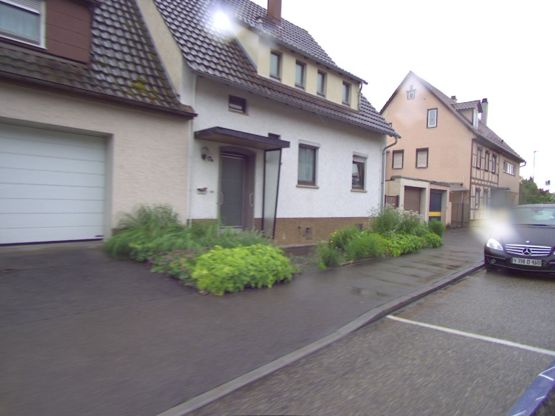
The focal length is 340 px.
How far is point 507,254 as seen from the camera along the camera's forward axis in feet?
25.0

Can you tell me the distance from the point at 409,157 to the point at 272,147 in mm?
19240

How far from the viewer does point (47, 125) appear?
6.38 m

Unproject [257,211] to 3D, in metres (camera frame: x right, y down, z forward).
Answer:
(-0.57, 0.09, 9.70)

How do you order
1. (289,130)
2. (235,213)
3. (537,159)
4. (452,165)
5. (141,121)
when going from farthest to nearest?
(537,159) → (452,165) → (289,130) → (235,213) → (141,121)

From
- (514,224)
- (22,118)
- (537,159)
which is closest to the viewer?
(22,118)

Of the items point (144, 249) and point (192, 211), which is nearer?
point (144, 249)

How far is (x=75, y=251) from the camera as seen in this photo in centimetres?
641

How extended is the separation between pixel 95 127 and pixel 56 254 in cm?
247

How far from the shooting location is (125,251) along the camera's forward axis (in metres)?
6.29

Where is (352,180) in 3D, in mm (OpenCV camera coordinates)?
(2791, -993, 12823)

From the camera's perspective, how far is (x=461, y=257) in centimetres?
921

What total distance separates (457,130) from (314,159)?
16.6 meters

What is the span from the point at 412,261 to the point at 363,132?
6.19 m

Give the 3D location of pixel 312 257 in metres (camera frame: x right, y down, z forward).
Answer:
(0.82, 1.12, 8.24)

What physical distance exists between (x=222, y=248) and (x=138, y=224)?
2.05m

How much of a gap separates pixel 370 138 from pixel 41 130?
10.9m

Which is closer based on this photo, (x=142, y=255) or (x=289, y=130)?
(x=142, y=255)

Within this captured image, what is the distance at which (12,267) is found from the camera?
513 cm

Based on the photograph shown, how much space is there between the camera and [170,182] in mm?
7867

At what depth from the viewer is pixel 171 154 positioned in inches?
309

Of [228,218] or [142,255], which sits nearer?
[142,255]

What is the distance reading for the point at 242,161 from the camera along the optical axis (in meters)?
9.60
